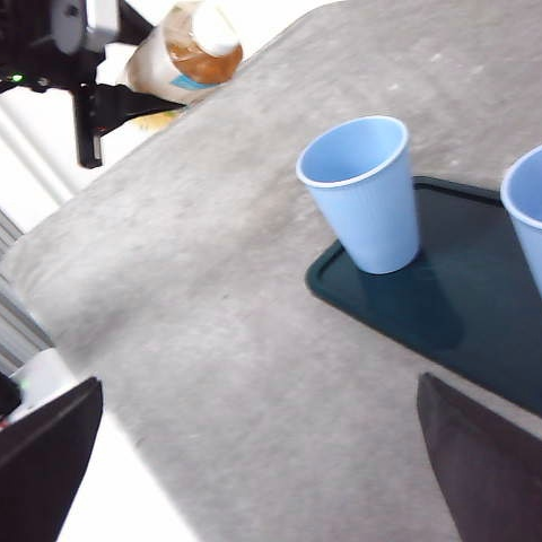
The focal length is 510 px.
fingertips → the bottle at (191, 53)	11.8 inches
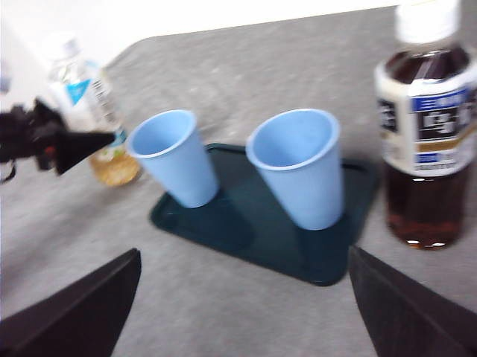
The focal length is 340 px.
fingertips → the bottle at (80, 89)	14.4 inches
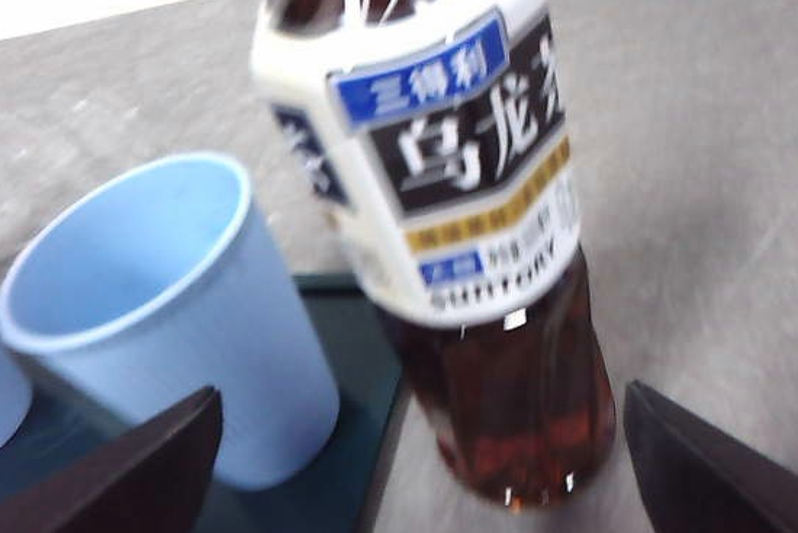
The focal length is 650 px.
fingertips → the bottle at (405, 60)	2.5 inches
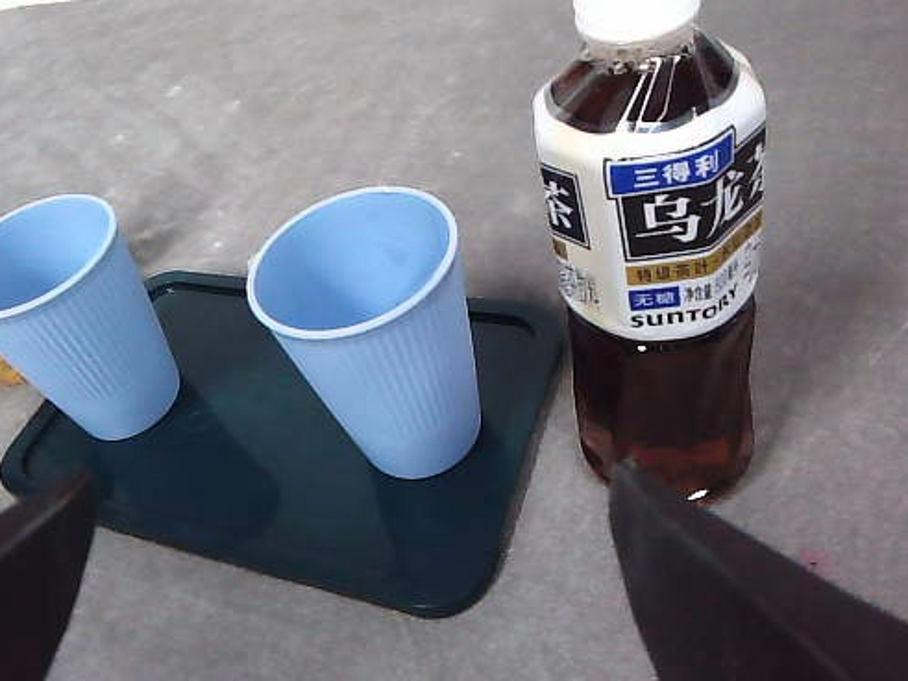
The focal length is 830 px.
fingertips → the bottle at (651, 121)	5.3 inches
